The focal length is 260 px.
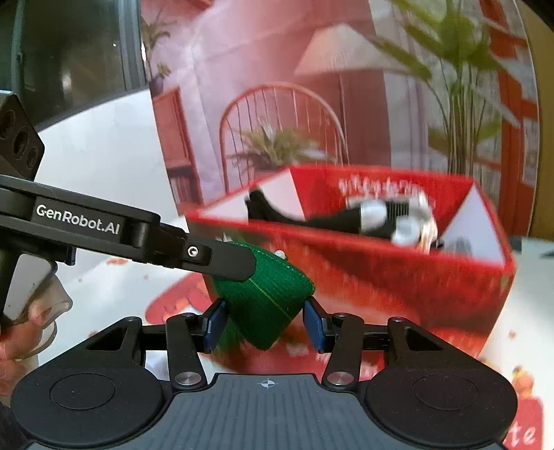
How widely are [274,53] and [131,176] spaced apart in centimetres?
85.7

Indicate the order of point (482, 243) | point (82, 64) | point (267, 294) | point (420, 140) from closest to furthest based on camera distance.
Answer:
point (267, 294) < point (482, 243) < point (420, 140) < point (82, 64)

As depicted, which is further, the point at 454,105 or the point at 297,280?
the point at 454,105

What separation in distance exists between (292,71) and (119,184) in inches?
36.35

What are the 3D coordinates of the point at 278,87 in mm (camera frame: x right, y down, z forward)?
(35, -403, 591)

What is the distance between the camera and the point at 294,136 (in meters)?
0.64

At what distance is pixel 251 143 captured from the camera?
72.1 centimetres

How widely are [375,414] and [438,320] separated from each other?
144 millimetres

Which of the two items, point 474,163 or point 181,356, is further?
point 474,163

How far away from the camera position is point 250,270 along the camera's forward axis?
141 mm

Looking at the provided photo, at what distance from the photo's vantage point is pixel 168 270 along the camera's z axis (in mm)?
430

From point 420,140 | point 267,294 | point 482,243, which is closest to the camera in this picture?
point 267,294

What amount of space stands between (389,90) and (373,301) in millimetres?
510

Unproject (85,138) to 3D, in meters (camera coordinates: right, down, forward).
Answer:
(-0.833, -0.480, 0.917)

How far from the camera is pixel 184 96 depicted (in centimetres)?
76.0

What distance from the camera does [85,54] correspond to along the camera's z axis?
846 millimetres

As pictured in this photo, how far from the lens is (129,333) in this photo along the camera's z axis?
0.08m

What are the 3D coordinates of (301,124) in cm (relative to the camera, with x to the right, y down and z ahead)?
(9.2, -30.1, 61.3)

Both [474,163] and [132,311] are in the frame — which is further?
[474,163]

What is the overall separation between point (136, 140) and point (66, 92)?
0.57m

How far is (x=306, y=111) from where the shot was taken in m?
0.59

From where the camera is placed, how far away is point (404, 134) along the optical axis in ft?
1.59

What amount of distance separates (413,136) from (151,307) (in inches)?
24.07
